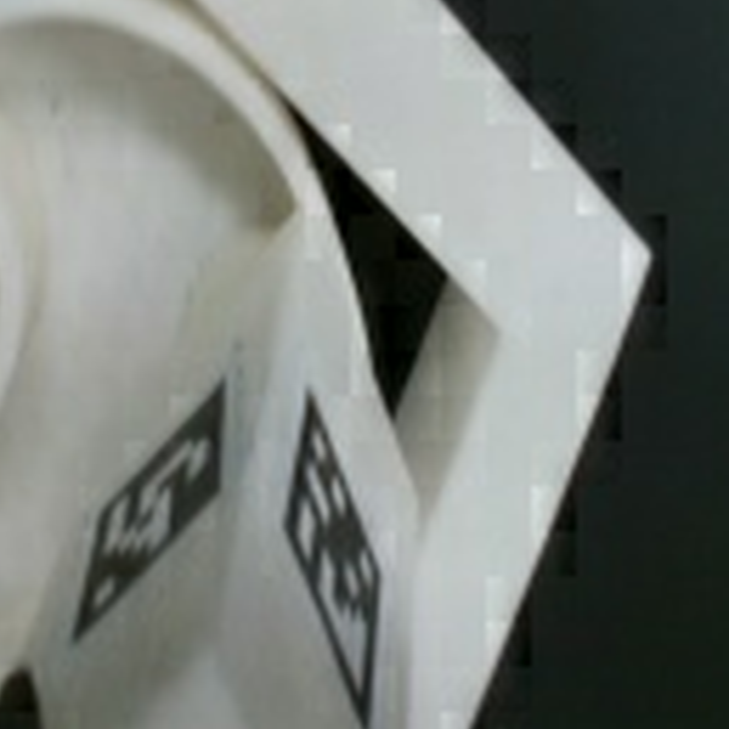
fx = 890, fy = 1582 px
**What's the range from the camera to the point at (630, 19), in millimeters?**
It's 174 millimeters away.

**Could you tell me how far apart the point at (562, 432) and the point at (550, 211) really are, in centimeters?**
Roughly 2.2 centimeters in a straight line.

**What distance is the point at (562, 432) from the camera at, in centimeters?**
Depth: 15.5 centimeters.

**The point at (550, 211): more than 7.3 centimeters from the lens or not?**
Yes.

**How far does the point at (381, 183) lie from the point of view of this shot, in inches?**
Somewhere near 5.6 inches.

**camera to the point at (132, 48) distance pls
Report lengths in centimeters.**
Approximately 14.9 centimeters.

